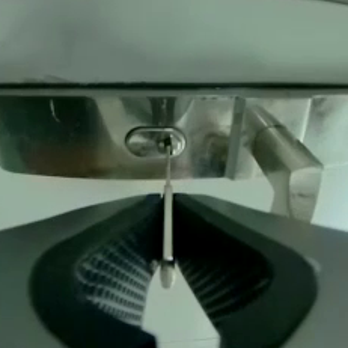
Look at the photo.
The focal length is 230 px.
How far back from the lens is the metal lock plate located at (x=51, y=130), in cm? Just the number. -> 13.7
Depth of the spot at pixel (x=80, y=49) from the viewer, in cm? Just the number. -> 11.1
The lever handle located at (x=283, y=154) is less than 7.4 centimeters from camera, true? Answer yes or no. -> no
Let me know the depth of the spot at pixel (x=35, y=12). Report lengths in cm. Just the number. -> 9.6
